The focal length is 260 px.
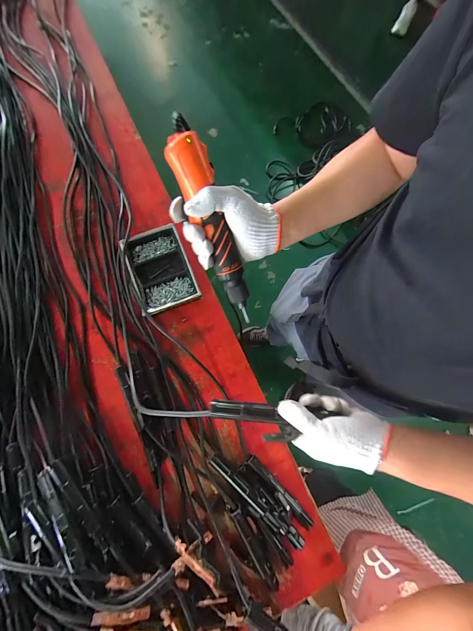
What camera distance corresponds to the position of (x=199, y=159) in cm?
31.6

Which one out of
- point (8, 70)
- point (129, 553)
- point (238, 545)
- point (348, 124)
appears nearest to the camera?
point (129, 553)

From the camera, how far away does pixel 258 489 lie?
1.863ft

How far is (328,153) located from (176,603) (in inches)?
92.17

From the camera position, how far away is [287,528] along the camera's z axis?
552 mm

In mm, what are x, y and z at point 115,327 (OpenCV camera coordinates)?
(-317, 31, 679)

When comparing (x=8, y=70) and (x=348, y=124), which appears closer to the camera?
(x=8, y=70)

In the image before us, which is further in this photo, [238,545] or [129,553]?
[238,545]

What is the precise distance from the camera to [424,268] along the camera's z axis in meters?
0.256

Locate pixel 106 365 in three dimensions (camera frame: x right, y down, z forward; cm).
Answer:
(-33.8, 12.8, 67.2)

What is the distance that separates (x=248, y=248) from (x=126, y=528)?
60.7cm

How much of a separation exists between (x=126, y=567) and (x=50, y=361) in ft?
1.551

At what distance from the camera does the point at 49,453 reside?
0.539 m

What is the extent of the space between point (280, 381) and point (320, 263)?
1144 mm

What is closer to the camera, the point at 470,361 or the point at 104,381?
the point at 470,361

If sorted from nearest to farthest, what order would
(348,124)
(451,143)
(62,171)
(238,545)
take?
1. (451,143)
2. (238,545)
3. (62,171)
4. (348,124)

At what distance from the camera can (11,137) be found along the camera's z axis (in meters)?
0.787

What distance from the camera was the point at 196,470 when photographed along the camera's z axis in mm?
612

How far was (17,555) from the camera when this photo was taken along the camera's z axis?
46.8cm

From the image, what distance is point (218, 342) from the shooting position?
69.0 centimetres

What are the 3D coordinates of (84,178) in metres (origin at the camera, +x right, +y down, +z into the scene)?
(-0.451, -0.408, 0.772)

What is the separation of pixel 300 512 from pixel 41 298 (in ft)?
2.714

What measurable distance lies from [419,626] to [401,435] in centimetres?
27.6
